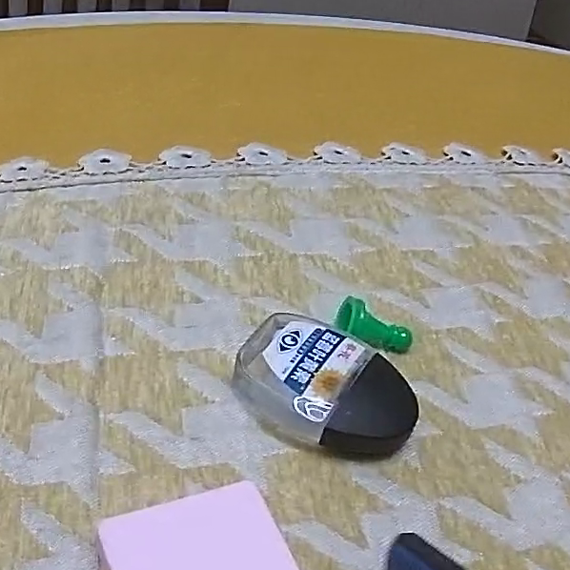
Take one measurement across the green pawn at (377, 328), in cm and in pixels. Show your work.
Real span ≈ 2.7 cm
Edge pixels: (337, 308), (411, 345)
Span in pixels = √((411 - 337)² + (345 - 308)²) = 83 px
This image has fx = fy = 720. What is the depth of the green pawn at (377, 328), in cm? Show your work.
Depth = focal length × real span / span in pixels = 720 × 2.7 / 83 = 23.4 cm
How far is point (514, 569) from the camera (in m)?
0.174
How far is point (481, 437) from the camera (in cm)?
20.6
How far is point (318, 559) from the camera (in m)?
0.176
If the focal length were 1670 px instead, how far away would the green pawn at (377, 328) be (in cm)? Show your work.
Depth = focal length × real span / span in pixels = 1670 × 2.7 / 83 = 54.3 cm
